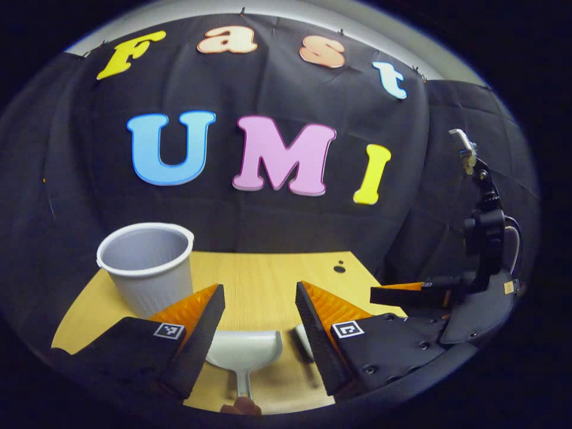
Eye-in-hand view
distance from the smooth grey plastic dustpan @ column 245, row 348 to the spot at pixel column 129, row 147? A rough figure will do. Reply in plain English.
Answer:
Straight-line distance, the smooth grey plastic dustpan @ column 245, row 348 to the spot at pixel column 129, row 147: 32 in.
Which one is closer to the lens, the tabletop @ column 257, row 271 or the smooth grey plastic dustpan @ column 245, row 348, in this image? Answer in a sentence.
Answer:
Between the tabletop @ column 257, row 271 and the smooth grey plastic dustpan @ column 245, row 348, the one that comes first in depth is the smooth grey plastic dustpan.
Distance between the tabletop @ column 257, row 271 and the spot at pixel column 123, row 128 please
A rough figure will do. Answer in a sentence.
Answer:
In the real scene, the tabletop @ column 257, row 271 and the spot at pixel column 123, row 128 are separated by 32 in, point to point.
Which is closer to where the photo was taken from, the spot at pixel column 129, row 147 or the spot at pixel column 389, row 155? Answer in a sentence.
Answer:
Between the spot at pixel column 129, row 147 and the spot at pixel column 389, row 155, the lens is nearest to the spot at pixel column 129, row 147.
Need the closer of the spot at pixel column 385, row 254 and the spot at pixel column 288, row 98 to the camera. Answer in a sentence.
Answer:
Of the spot at pixel column 385, row 254 and the spot at pixel column 288, row 98, the shallower in depth is the spot at pixel column 288, row 98.
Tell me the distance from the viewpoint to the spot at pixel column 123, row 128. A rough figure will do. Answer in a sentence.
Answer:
The z-distance from the camera to the spot at pixel column 123, row 128 is 17 in.
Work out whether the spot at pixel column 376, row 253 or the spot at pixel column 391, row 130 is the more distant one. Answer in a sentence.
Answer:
Between the spot at pixel column 391, row 130 and the spot at pixel column 376, row 253, the one that lies farther from the camera is the spot at pixel column 376, row 253.
